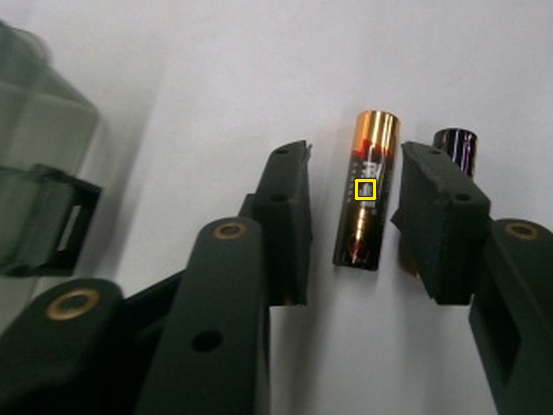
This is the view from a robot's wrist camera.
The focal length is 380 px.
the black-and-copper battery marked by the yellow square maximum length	4.9 cm
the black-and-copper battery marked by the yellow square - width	1.3 cm
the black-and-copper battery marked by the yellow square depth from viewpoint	11.3 cm
